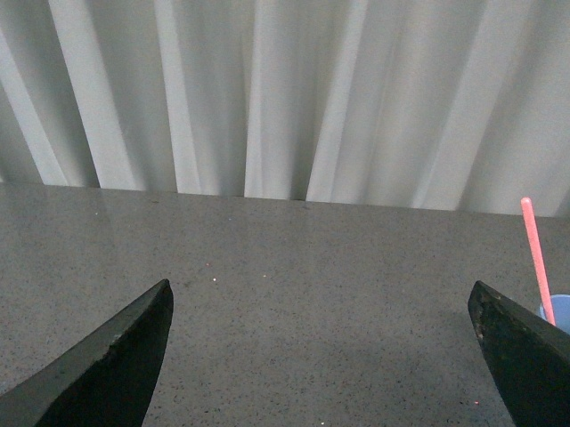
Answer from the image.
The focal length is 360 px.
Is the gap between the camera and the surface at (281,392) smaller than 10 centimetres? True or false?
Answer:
false
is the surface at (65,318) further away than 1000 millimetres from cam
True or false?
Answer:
false
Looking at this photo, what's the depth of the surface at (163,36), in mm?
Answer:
Roughly 521 millimetres from the viewpoint.
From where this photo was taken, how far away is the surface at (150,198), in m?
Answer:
Somewhere near 0.678 metres.
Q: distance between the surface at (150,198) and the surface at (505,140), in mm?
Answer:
644 millimetres
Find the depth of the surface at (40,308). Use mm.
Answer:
The depth is 435 millimetres.
